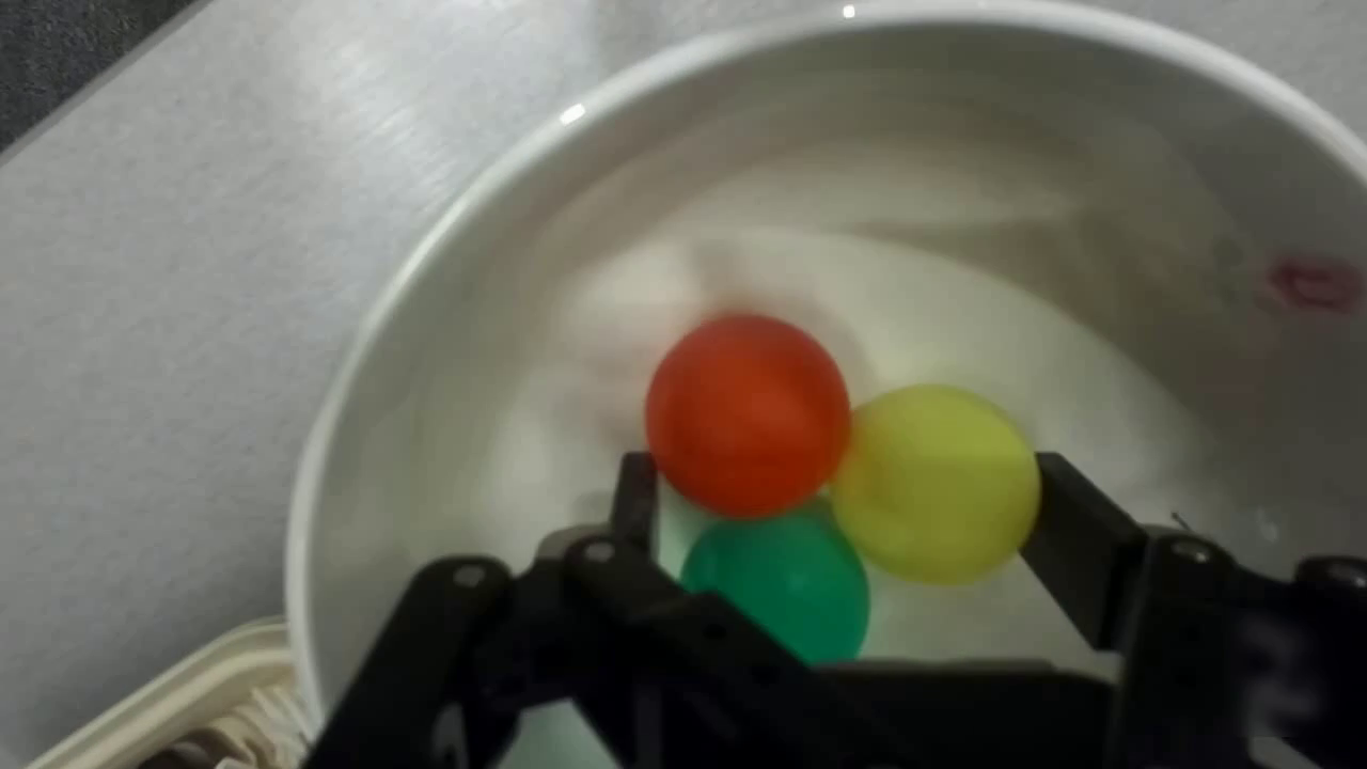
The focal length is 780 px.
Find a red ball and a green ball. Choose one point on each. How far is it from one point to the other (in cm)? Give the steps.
Red ball: at (748, 398), depth ≈ 15.0 cm
Green ball: at (781, 564), depth ≈ 16.3 cm
Gap across the image ≈ 3.6 cm
Depth gap = 16.3 - 15.0 = 1.3 cm
Distance = √(gap across the image² + depth gap²) = √(3.6² + 1.3²) = 3.8 cm
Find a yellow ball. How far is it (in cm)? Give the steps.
Pixel: (937, 479)
Edge pixels: (845, 455), (1035, 516)
Size in the image = √((1035 - 845)² + (516 - 455)²) = 200 px
Real size ≈ 3.8 cm
Distance = focal length · real size / size in the image = 780 · 3.8 / 200 = 14.8 cm
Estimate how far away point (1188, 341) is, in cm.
14.2
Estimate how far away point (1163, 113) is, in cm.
9.9
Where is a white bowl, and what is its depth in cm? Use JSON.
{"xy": [1008, 188], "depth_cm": 13.5}
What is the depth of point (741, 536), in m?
0.168
